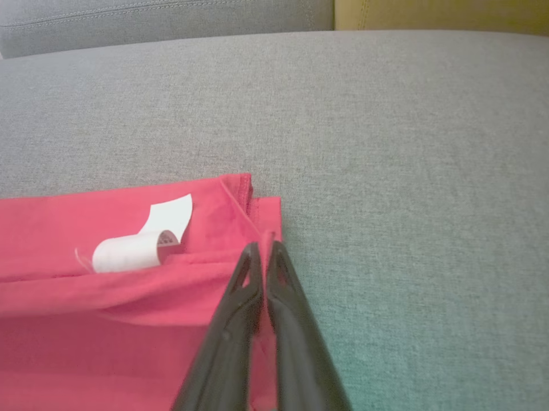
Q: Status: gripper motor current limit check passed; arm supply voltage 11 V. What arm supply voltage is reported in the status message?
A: The reported arm supply voltage is 11 V.
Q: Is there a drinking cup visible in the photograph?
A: No, there is not.
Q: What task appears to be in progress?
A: The gripper appears to be handling or folding a piece of fabric.
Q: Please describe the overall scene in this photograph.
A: A bright pinkish-red piece of fabric with a white label lies on a grey upholstered surface. The dark tips of a gripper extend from the bottom edge and meet at the fabric near its right-hand edge. A strip of yellowish material is visible at the top right.
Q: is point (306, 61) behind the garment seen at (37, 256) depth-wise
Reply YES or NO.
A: YES.
